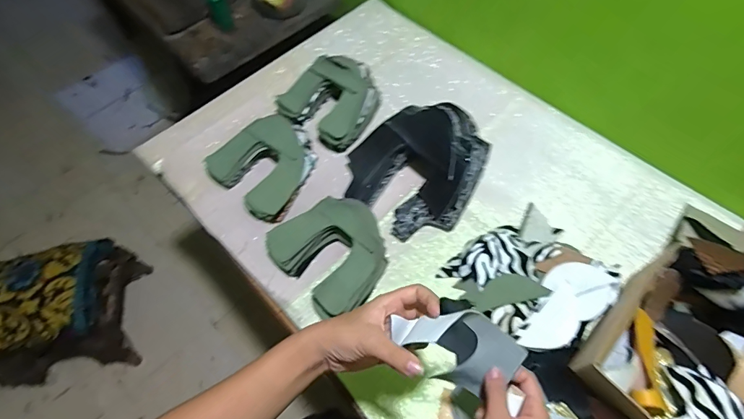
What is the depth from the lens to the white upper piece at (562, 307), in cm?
55.0
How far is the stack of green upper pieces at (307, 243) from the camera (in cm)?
59.5
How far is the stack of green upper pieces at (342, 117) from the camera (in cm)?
74.7
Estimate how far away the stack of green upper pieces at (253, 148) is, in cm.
69.6
